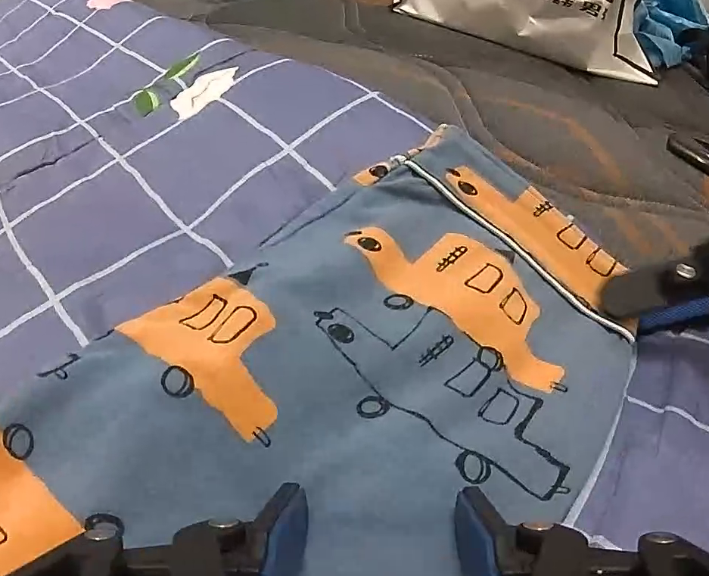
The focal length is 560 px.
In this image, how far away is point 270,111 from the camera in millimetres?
296

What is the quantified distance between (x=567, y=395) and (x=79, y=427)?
16.3 cm

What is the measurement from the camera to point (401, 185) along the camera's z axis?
0.238 meters

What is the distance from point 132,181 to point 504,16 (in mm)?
499

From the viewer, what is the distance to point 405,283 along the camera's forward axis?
208 millimetres

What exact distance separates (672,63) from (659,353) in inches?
28.70

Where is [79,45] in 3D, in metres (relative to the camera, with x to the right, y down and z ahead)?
(-0.211, -0.194, 0.373)

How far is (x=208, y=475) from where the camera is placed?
14.8 cm

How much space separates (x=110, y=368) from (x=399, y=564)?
10.4cm

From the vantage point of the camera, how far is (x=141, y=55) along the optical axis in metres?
0.354

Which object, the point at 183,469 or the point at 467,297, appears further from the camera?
the point at 467,297

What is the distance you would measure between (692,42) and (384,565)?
0.951m

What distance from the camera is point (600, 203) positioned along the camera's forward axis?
14.68 inches

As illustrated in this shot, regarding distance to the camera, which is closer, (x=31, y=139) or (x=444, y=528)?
(x=444, y=528)

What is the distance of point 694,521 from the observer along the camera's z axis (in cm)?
14.8

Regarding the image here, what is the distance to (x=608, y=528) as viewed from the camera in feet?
0.491

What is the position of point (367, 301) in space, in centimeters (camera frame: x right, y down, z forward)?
(0.4, 0.5, 19.8)

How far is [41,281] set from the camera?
0.202 meters

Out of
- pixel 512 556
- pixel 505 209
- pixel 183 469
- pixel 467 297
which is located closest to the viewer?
pixel 512 556

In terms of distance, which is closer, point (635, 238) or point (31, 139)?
point (31, 139)

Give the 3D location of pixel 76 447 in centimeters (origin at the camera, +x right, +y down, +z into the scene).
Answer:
(-7.9, 4.2, 14.1)

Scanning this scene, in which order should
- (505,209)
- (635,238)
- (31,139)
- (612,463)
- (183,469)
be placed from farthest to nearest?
1. (635,238)
2. (31,139)
3. (505,209)
4. (612,463)
5. (183,469)

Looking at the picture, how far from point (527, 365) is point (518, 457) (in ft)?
0.131
